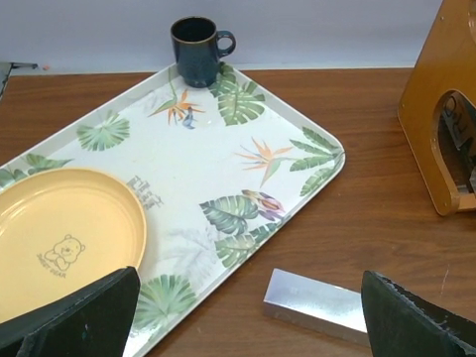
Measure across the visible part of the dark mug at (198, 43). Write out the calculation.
Actual span ~ 8.6 cm
Edges: (179, 75), (212, 22)
Span in pixels = sqrt((212 - 179)**2 + (75 - 22)**2) = 62 px
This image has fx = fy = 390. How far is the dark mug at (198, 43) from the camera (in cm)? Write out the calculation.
Depth = focal length * actual span / span in pixels = 390 * 8.6 / 62 = 54.1 cm
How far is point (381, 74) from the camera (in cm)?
61.5
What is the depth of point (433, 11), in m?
0.584
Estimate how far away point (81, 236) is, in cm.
43.6
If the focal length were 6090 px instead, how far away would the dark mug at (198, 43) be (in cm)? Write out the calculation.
Depth = focal length * actual span / span in pixels = 6090 * 8.6 / 62 = 844.7 cm
